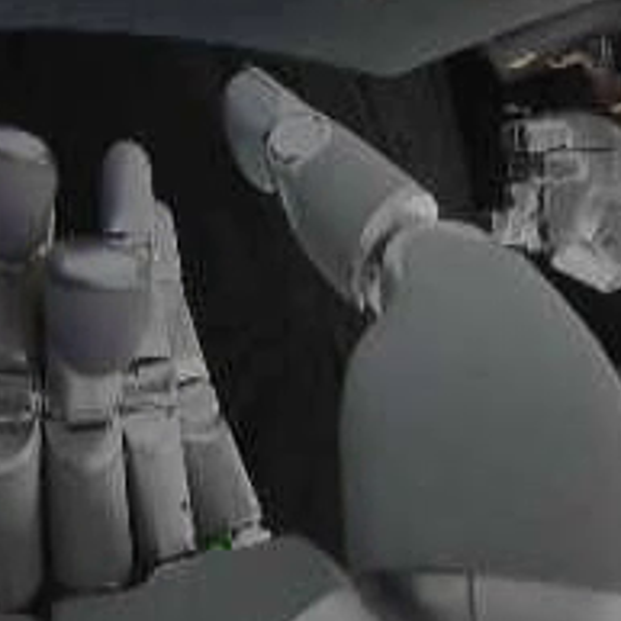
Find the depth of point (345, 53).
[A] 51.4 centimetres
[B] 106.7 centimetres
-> [A]
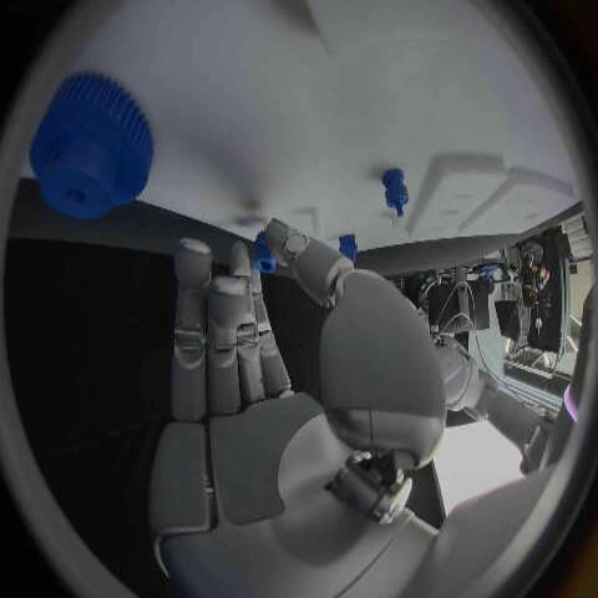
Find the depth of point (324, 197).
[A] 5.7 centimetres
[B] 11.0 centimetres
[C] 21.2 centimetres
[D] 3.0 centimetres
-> [B]
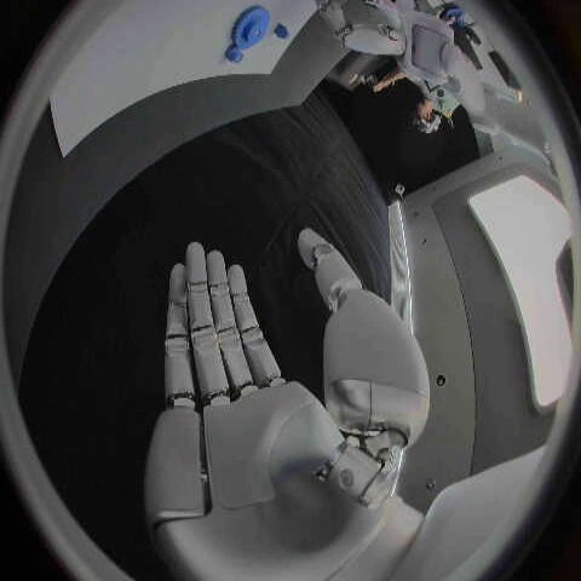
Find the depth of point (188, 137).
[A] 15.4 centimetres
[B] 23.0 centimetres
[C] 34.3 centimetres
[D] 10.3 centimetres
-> [B]
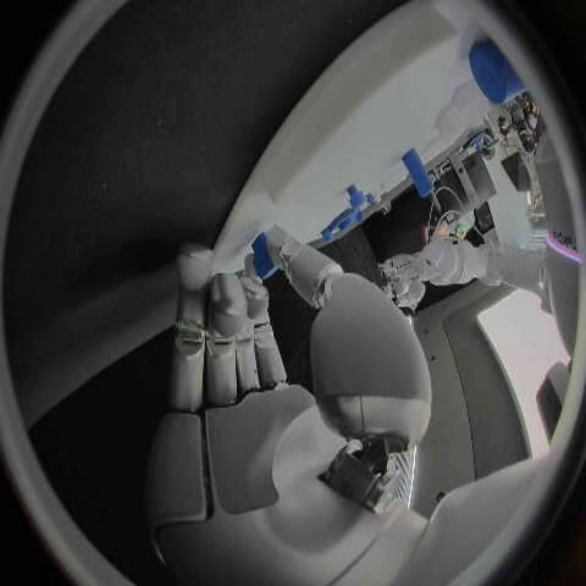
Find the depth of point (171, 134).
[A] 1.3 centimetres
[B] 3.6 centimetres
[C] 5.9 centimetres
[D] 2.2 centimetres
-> [B]
